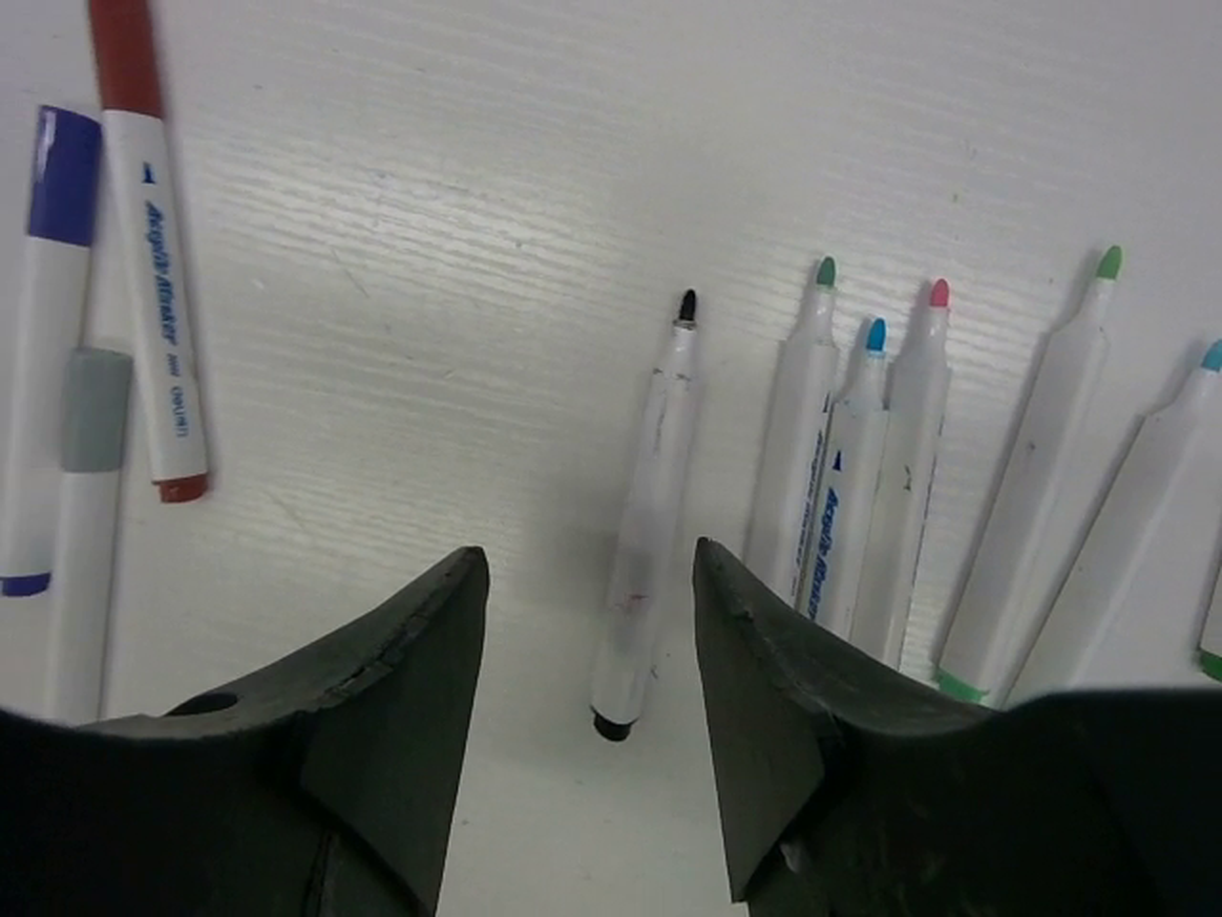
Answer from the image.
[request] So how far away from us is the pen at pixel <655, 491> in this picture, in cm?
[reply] 18.2 cm
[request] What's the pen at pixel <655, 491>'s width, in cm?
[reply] 1.3 cm
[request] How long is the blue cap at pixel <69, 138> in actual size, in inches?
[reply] 1.2 in
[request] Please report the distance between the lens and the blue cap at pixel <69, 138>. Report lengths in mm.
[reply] 173 mm
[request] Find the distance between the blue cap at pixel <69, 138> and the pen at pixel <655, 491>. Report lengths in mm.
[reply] 159 mm
